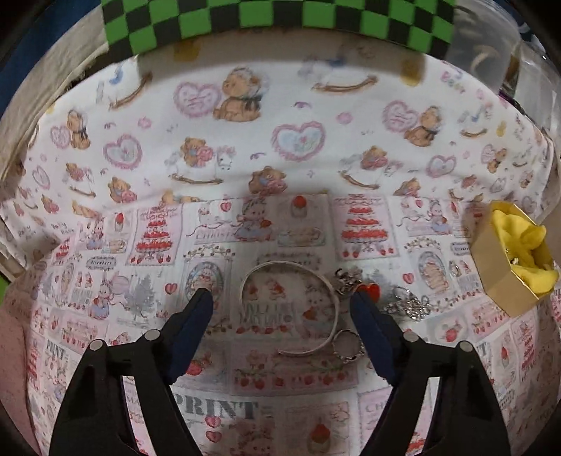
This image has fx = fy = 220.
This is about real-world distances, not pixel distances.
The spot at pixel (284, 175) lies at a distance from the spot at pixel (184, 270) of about 0.10 m.
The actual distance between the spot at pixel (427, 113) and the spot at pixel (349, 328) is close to 0.16 m.
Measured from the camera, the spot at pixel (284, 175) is 0.16 m away.
